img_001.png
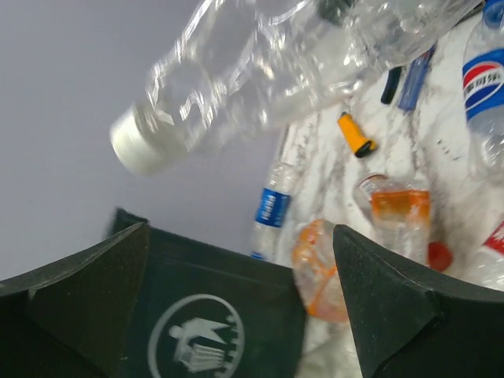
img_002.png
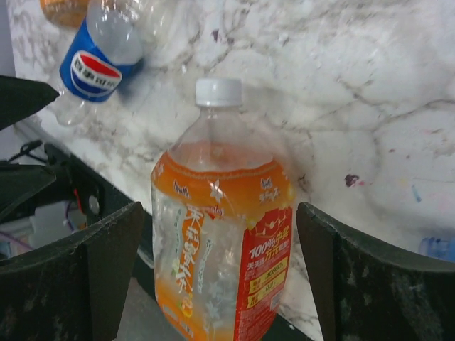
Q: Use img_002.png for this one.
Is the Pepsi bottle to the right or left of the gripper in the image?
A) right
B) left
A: B
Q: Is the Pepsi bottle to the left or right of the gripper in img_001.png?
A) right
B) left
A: A
